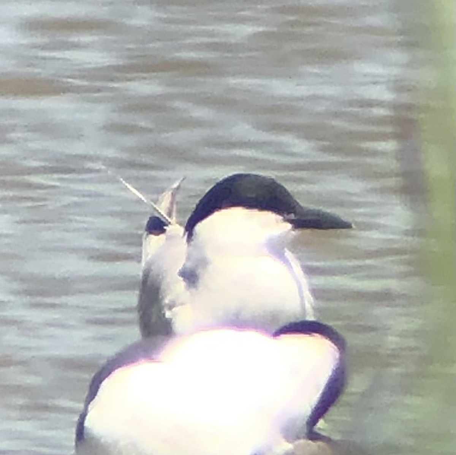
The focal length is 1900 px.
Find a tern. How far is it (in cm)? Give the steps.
Position in the image: (227, 259)
Edge pixels: (137, 305), (333, 214)
Size in the image = sqrt((333 - 137)^2 + (305 - 214)^2) = 216 px
True size: about 12.0 cm
Depth = focal length * true size / size in the image = 1900 * 12.0 / 216 = 105.6 cm
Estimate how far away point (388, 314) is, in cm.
105.5
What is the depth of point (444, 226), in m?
1.05
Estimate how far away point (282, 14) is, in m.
1.06
